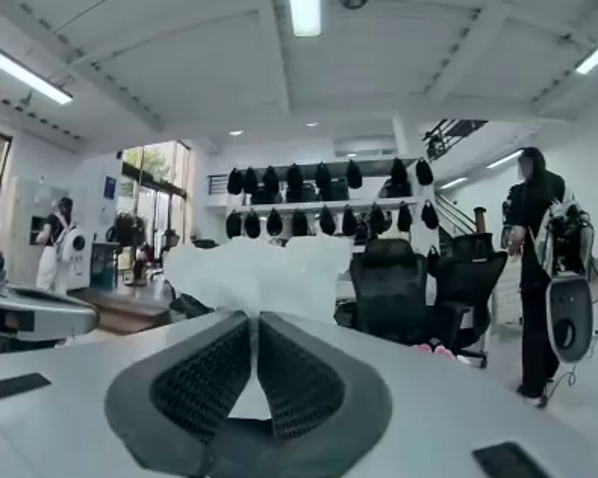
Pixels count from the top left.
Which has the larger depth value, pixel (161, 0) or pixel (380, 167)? The farther one is pixel (380, 167).
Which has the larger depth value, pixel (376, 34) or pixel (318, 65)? The farther one is pixel (318, 65).
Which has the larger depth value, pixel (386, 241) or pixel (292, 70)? The farther one is pixel (292, 70).
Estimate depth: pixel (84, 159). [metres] 3.1 m or so.
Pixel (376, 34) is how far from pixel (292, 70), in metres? About 0.9 m, straight-line.
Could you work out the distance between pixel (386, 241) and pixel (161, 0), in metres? approx 2.5 m
